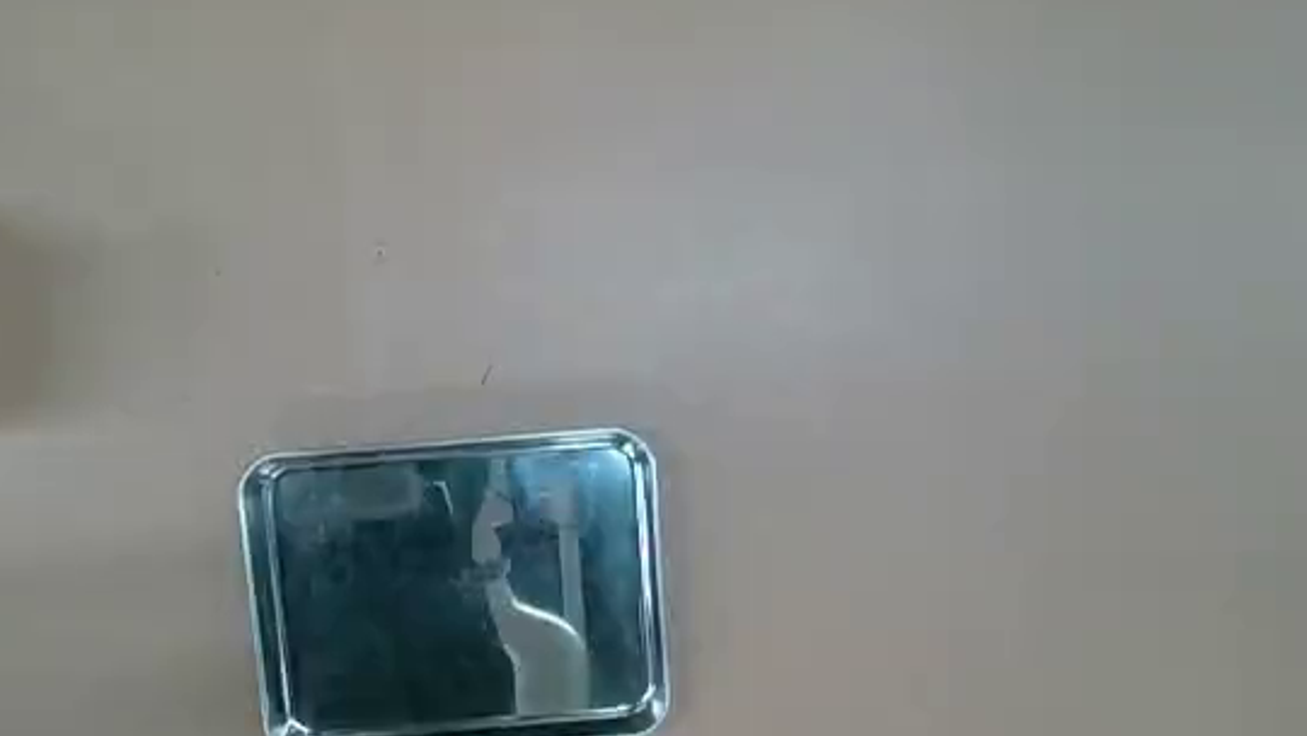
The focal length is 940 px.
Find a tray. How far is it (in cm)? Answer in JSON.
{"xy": [456, 591], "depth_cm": 61.4}
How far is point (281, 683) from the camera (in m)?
0.618
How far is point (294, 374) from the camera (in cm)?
60.4
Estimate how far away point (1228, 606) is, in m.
0.633
